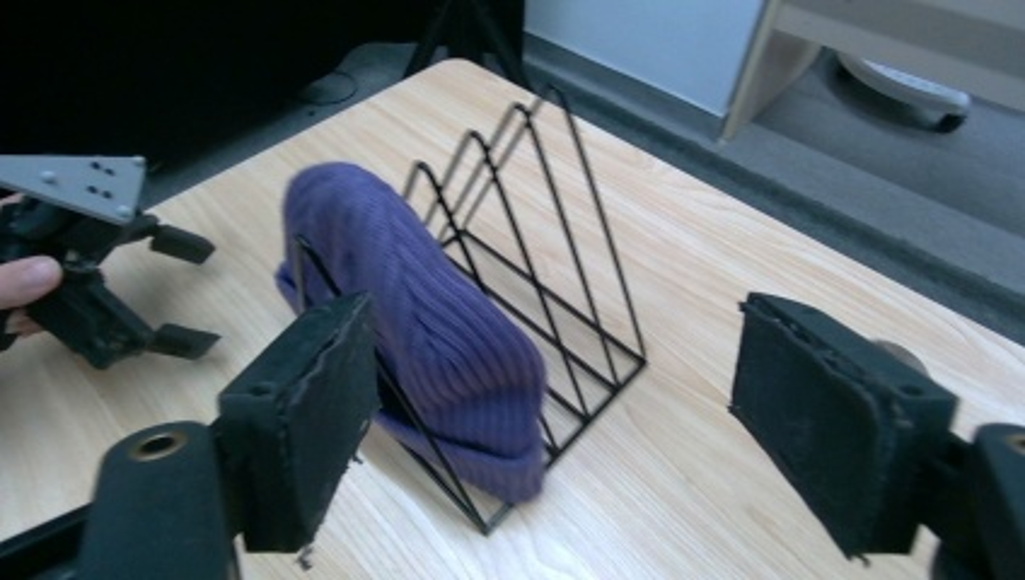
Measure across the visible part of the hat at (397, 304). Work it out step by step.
True size ≈ 18.2 cm
Endpoints: (286, 191), (542, 451)
Size in pixels = √((542 - 286)² + (451 - 191)²) = 365 px
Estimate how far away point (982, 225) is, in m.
1.261
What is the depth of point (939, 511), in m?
0.064
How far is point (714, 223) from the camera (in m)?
0.458
